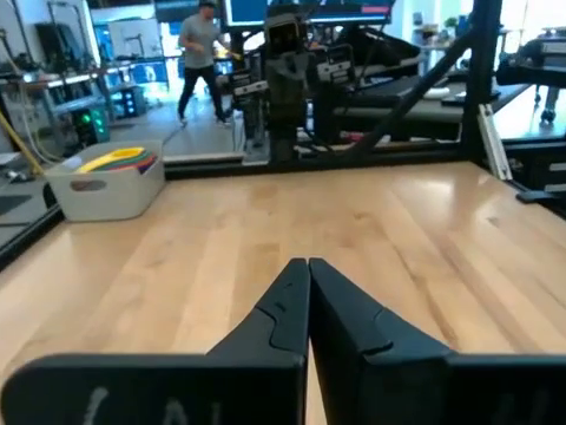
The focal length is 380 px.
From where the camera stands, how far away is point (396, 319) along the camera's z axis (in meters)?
0.071

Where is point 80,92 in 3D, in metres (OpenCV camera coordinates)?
(-2.198, -1.300, 4.072)

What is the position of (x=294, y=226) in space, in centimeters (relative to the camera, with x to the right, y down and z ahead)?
(1.5, 1.9, 53.4)

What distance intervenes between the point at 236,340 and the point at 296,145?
701 millimetres

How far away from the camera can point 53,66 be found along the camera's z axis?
3.772 meters

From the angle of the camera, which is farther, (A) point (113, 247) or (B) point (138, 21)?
(B) point (138, 21)

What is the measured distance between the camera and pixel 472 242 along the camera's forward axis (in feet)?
1.519

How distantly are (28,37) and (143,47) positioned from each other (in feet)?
3.833

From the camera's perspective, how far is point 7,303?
0.403 metres

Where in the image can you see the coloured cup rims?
(118, 163)

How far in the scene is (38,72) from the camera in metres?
3.650

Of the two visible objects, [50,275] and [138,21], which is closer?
[50,275]

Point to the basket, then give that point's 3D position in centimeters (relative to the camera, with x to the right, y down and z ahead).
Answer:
(113, 190), at (-25.6, -3.3, 56.8)

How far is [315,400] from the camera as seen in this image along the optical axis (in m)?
0.273

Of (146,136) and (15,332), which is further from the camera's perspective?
(146,136)

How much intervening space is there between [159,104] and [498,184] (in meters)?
4.725

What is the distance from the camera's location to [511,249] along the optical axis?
44.4cm

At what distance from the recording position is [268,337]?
64 mm

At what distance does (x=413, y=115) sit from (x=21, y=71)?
407.7 cm
